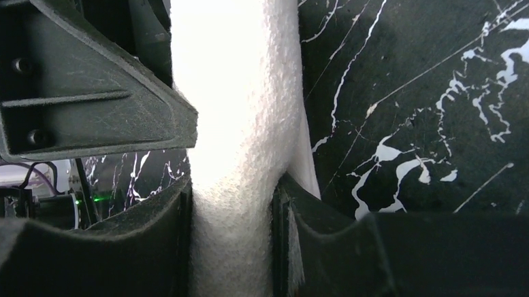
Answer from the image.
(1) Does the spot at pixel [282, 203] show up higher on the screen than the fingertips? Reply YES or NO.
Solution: NO
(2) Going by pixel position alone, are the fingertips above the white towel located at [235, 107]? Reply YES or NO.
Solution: NO
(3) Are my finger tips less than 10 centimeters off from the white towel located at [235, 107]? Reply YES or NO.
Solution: YES
